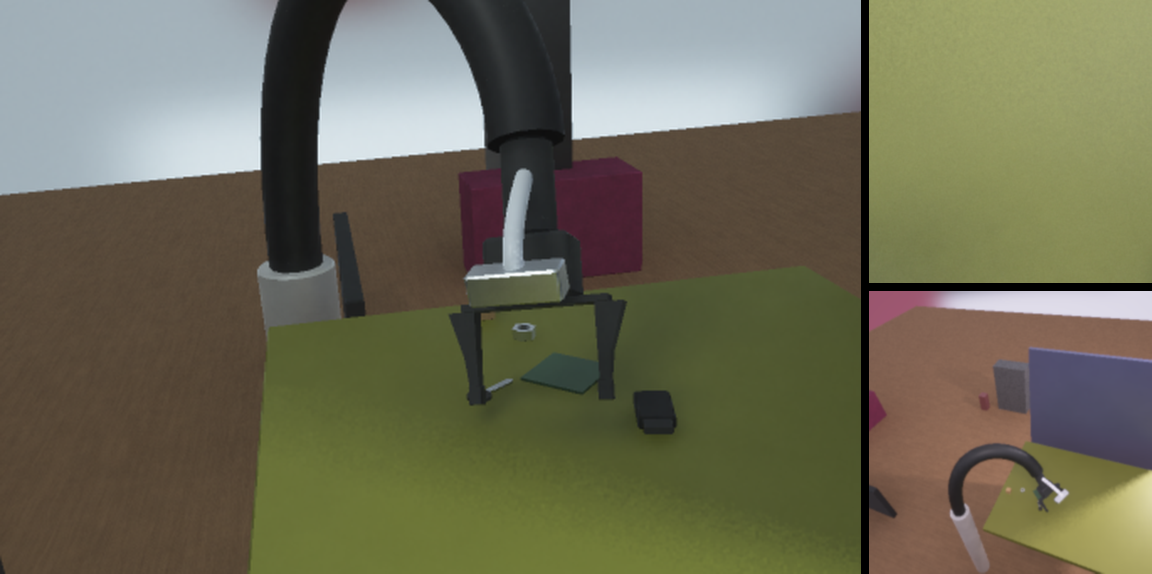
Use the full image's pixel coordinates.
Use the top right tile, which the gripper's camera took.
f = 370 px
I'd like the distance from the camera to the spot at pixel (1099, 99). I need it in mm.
Roughly 113 mm

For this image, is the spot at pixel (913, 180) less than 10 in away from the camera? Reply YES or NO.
YES

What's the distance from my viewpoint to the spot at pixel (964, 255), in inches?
Roughly 4.7 in

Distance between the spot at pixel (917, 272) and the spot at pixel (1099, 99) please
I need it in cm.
Roughly 7.9 cm

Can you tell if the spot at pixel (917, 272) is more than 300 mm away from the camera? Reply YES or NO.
NO

